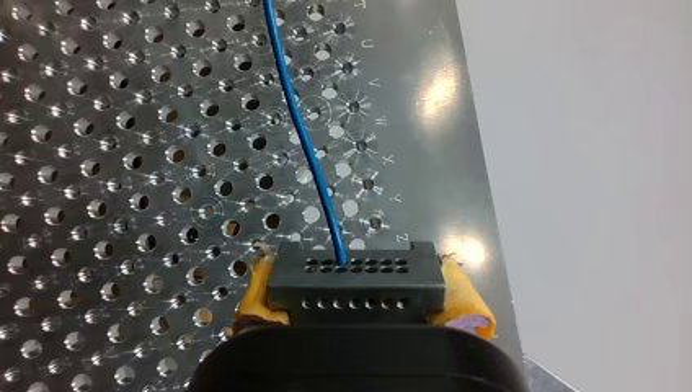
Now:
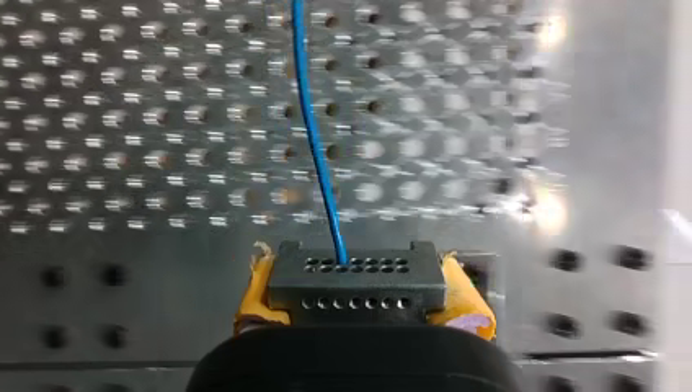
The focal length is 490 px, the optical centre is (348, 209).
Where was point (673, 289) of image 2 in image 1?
out of view
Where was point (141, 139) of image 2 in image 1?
[19, 374]
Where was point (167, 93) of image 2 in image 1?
[43, 324]
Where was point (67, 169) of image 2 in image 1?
out of view
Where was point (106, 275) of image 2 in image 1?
out of view
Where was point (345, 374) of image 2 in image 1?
on the gripper
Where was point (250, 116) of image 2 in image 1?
[131, 336]
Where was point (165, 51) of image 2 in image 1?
[38, 283]
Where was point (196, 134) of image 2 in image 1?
[77, 361]
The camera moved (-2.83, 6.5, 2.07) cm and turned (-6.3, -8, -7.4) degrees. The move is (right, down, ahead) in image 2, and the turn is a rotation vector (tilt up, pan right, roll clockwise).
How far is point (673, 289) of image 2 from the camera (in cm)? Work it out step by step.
Match in image 1: out of view, so can't triangulate
Estimated depth ≈ 23.8 cm
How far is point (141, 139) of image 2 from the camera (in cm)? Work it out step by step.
Match in image 1: (19, 374)
Lens distortion: small
With the camera's turn undone = (19, 374) rotated by (6.3, 8, 7.4) degrees = (104, 271)
Shift in y = 271 − 139 = 132 px
Pixels from centre = 271 − 209 = 62 px
Depth = (focal length × move down − pixels from centre × move ahead) ÷ shift = (490 × 6.5 − 62 × 2.07) ÷ 132 = (3185 − 128.34) ÷ 132 = 3056.66 ÷ 132 = 23.2 cm
